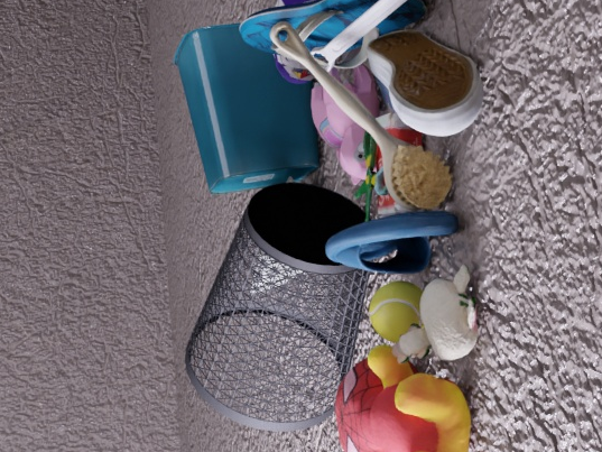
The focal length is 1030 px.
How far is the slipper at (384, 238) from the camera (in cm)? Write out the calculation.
Edge pixels: (326, 242), (457, 231)
Physical span parallel to the image plane ≈ 13.7 cm
Span in pixels = √((457 − 326)² + (242 − 231)²) = 131 px
Depth = focal length × physical span / span in pixels = 1030 × 13.7 / 131 = 107.7 cm
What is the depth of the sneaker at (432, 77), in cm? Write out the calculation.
Edge pixels: (369, 68), (478, 68)
Physical span parallel to the image plane ≈ 10.8 cm
Span in pixels = 478 − 369 = 109 px
Depth = focal length × physical span / span in pixels = 1030 × 10.8 / 109 = 102.1 cm
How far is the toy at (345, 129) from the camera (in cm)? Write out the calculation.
Edge pixels: (336, 69), (365, 176)
Physical span parallel to the image plane ≈ 13.5 cm
Span in pixels = √((365 − 336)² + (176 − 69)²) = 111 px
Depth = focal length × physical span / span in pixels = 1030 × 13.5 / 111 = 125.3 cm
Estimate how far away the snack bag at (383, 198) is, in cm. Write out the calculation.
Edge pixels: (391, 112), (388, 215)
Physical span parallel to the image plane ≈ 11.2 cm
Span in pixels = √((391 − 388)² + (215 − 112)²) = 103 px
Depth = focal length × physical span / span in pixels = 1030 × 11.2 / 103 = 112.0 cm
